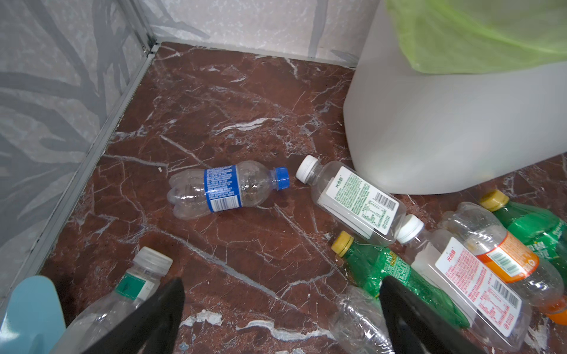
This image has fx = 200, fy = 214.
Horizontal move in the image needed to bring the blue-labelled bottle near column 207, row 191 to the green-labelled bottle near column 373, row 262: right.
In this shot, the vertical image direction of the green-labelled bottle near column 373, row 262 with respect to the blue-labelled bottle near column 207, row 191 is down.
